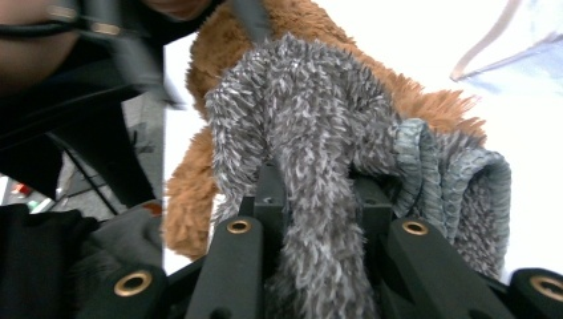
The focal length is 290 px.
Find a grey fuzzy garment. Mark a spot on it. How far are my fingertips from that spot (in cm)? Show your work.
Where the fingertips would meet: at (304, 176), depth ≈ 11.2 cm
Grey fuzzy garment: at (299, 108), depth ≈ 9.0 cm
Ahead = object depth − fingertip depth = 9.0 − 11.2 = -2.2 cm
Right of the fingertips ≈ -0.3 cm
Down from the fingertips ≈ -2.3 cm
Distance = √(ahead² + right² + down²) = √((-2.2)² + (-0.3)² + (-2.3)²) = 3.2 cm
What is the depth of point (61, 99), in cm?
35.4
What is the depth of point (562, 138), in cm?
22.4
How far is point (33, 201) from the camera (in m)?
1.274
